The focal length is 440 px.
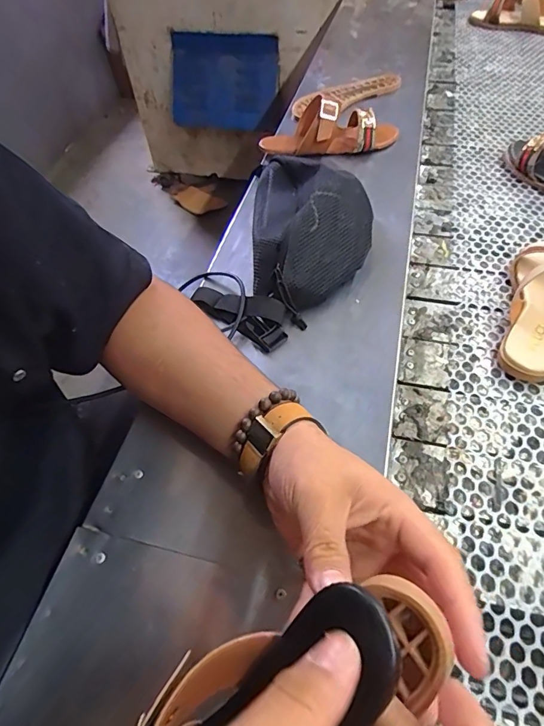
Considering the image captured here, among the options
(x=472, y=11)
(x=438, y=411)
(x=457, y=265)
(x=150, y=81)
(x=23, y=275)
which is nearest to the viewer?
(x=23, y=275)

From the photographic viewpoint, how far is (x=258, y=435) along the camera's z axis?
325 millimetres

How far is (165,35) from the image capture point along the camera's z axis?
1.62m

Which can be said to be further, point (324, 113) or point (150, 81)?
point (150, 81)

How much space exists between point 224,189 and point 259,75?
1.666 feet

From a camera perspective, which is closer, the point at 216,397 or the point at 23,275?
the point at 23,275

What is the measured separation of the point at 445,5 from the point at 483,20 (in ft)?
0.65

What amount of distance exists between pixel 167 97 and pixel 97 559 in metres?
1.88

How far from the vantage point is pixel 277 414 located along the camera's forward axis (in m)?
0.33

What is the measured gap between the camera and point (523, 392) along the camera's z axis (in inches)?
17.89

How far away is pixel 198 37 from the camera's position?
1.61 metres

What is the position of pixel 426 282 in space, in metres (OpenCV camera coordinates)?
(0.198, -0.103, 0.564)

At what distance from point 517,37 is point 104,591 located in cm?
141.0

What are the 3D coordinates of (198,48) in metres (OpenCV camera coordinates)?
(-0.269, -1.158, 1.624)

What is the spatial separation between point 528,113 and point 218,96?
1.22 metres

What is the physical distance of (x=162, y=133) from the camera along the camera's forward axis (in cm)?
187.7

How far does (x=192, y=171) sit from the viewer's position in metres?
2.06

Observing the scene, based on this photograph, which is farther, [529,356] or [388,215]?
[388,215]

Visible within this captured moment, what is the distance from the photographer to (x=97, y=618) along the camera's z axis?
334 mm

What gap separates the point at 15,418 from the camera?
341 millimetres

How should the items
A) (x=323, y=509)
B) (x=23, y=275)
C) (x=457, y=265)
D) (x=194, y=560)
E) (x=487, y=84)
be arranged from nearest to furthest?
(x=323, y=509) → (x=23, y=275) → (x=194, y=560) → (x=457, y=265) → (x=487, y=84)

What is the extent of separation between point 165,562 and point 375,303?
346 mm

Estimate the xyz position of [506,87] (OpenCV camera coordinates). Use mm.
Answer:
(479, -564, 904)
